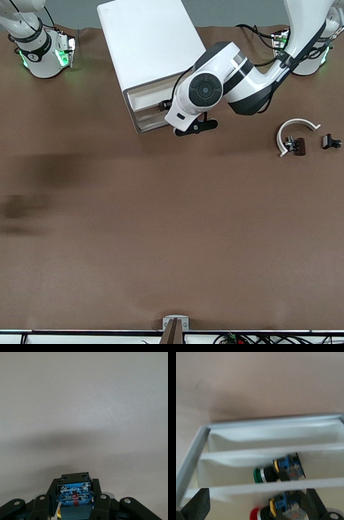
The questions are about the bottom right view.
**closer to the fingers: the green-capped button at column 279, row 470 or the red-capped button at column 275, row 509**
The red-capped button.

